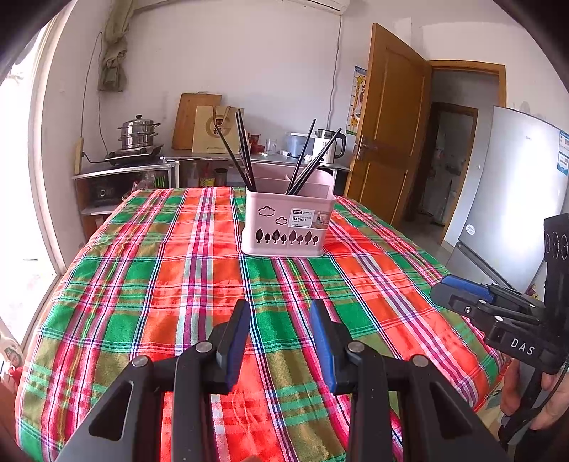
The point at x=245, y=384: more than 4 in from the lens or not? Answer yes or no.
yes
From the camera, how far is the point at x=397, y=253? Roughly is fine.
17 in
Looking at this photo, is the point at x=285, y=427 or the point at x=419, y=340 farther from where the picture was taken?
the point at x=419, y=340
